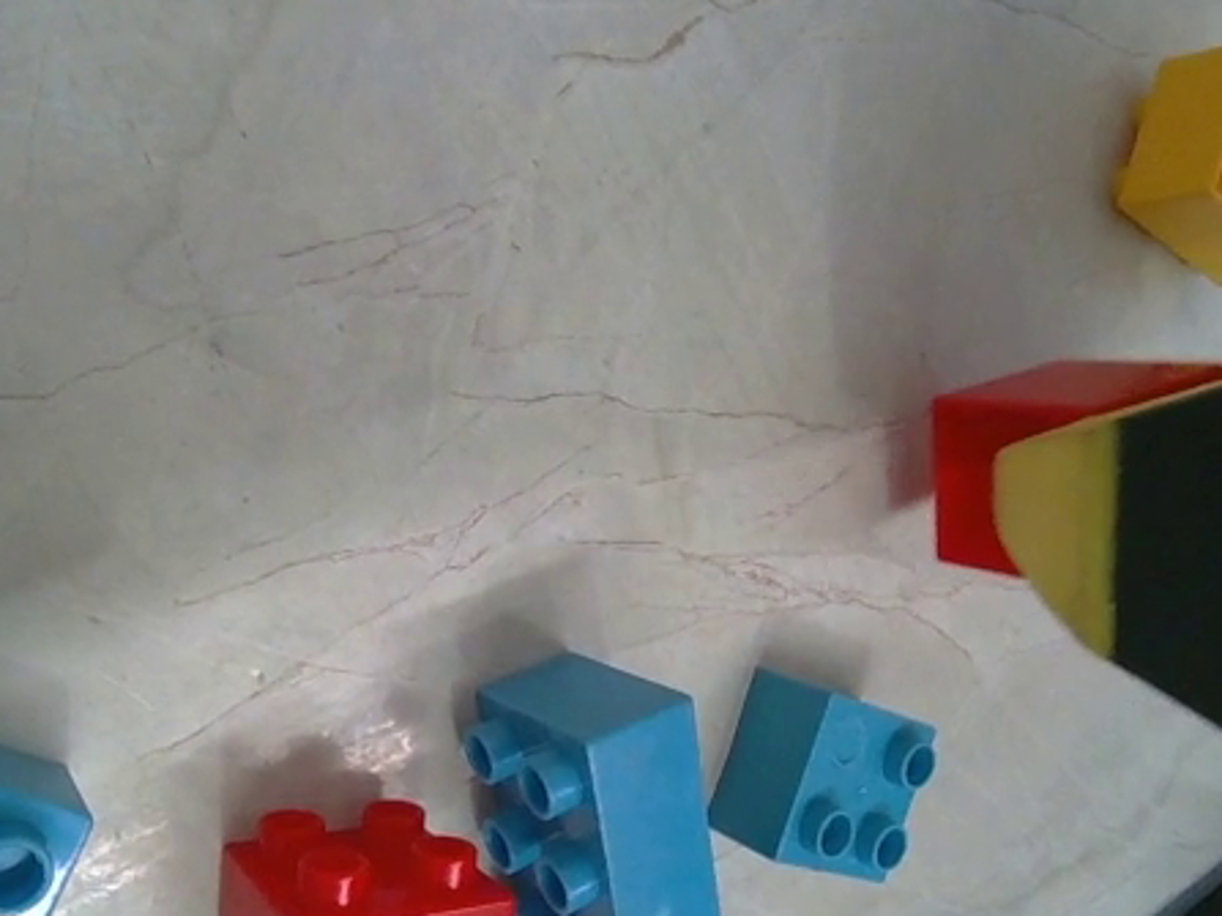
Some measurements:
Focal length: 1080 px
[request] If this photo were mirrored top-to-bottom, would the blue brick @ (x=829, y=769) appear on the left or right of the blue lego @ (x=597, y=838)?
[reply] right
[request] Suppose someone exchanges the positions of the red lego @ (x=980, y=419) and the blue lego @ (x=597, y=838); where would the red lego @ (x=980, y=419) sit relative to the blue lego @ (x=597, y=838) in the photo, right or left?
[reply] left
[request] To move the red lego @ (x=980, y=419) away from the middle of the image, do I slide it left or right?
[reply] right
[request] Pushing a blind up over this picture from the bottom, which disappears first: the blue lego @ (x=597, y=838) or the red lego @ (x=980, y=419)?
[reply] the blue lego
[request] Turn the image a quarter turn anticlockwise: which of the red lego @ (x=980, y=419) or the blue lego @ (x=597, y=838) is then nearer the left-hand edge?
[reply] the red lego
